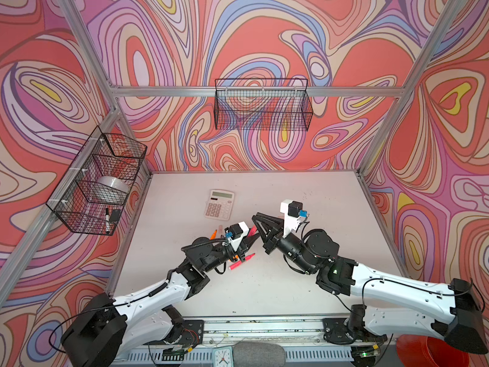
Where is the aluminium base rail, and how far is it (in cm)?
(302, 338), 73.8 cm
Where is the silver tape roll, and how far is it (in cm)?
(122, 184), 74.7 cm
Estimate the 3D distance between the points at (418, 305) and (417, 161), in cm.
64.6
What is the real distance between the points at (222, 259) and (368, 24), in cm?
94.1
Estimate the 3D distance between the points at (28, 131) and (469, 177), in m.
1.243
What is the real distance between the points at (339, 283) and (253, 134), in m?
0.805
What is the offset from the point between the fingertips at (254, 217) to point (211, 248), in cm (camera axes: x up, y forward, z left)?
-7.2, -5.9, 11.3
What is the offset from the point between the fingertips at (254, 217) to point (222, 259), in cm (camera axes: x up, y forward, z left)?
-12.0, 0.5, 9.1
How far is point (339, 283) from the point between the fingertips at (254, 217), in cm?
26.5
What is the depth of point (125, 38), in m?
0.795
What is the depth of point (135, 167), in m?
0.803
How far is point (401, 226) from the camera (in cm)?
96.5
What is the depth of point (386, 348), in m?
0.712
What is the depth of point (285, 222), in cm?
55.2
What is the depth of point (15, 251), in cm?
53.1
